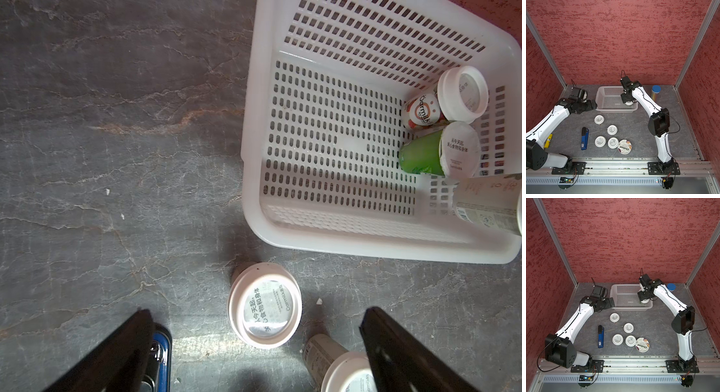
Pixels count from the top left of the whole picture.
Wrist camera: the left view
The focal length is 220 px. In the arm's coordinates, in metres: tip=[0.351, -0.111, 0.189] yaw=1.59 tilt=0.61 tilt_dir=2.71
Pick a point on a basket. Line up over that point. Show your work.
Basket: at (345, 147)
Where the gripper would land: (215, 250)
Error right in the image ~ 0.183 m
Error up in the image ~ 0.130 m
Image right, in the arm's axes = (cos(yaw), sin(yaw)) = (cos(1.59), sin(1.59)) = (-0.019, 1.000)
Image up, in the arm's axes = (-sin(yaw), cos(yaw)) = (-1.000, -0.019)
Move = error right * image right + error up * image up = 0.183 * (-0.019, 1.000) + 0.130 * (-1.000, -0.019) = (-0.133, 0.181) m
Goal = tip + move = (0.351, -0.111) + (-0.133, 0.181) = (0.218, 0.070) m
Distance to move = sqrt((-0.133)**2 + 0.181**2) = 0.225 m
Lined up to begin with (within 0.02 m)? 0.225 >= 0.02, so no
